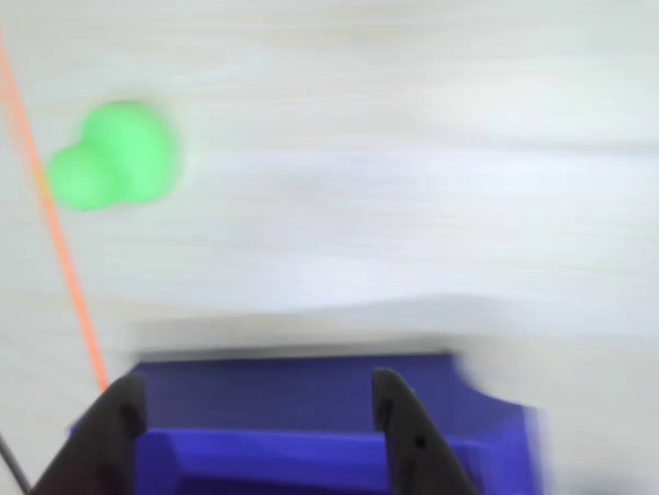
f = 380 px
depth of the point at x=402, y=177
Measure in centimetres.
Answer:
18.0
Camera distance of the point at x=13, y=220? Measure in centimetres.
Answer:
23.5
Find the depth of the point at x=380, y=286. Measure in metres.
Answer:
0.196
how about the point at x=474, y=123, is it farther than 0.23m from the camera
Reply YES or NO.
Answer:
NO
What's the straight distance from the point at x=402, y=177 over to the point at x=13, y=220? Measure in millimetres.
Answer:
248
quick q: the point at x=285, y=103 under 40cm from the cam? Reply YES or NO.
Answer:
YES
